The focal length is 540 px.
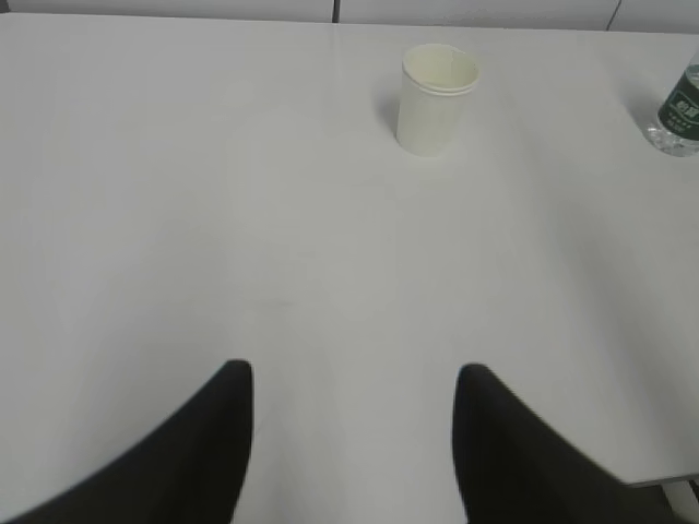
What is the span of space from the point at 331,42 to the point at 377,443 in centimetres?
48.7

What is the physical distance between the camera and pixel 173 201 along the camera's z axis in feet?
1.525

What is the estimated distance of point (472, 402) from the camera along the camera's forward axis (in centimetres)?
10.5

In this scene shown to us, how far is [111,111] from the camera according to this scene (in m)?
0.531

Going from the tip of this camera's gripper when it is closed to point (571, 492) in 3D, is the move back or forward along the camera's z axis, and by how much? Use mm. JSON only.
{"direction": "back", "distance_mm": 48}

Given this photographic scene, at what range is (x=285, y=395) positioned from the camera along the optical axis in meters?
0.364

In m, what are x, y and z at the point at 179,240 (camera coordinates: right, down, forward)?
(-0.139, -0.003, 0.438)

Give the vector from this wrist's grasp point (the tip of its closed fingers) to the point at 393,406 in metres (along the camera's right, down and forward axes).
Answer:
(0.028, 0.079, 0.246)

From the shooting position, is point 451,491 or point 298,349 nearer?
point 451,491

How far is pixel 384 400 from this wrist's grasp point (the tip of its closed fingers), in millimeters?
260

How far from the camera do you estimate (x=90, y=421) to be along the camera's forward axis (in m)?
0.341

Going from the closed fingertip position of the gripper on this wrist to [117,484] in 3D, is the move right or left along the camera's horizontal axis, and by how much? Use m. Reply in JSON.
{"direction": "left", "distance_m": 0.033}

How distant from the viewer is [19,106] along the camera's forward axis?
1.713 ft

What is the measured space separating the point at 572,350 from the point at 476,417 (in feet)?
1.122

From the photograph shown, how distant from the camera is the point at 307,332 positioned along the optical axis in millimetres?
396

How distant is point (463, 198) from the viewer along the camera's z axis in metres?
0.504

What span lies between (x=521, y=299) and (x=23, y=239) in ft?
1.301

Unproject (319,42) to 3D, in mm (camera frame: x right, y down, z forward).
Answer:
(-37, -245, 654)

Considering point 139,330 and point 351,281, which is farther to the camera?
point 351,281

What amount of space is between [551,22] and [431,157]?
0.342 m

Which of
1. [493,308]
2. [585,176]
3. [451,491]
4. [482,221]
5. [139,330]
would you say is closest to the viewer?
[451,491]

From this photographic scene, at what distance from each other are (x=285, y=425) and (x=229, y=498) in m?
0.261

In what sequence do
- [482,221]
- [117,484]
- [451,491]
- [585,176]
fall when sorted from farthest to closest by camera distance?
[585,176], [482,221], [451,491], [117,484]

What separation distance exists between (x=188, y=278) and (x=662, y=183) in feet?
1.524

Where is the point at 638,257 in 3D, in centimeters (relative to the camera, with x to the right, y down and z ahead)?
(25.3, 1.1, 47.6)

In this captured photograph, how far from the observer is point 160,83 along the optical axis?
22.39 inches

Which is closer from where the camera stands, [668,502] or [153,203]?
[668,502]
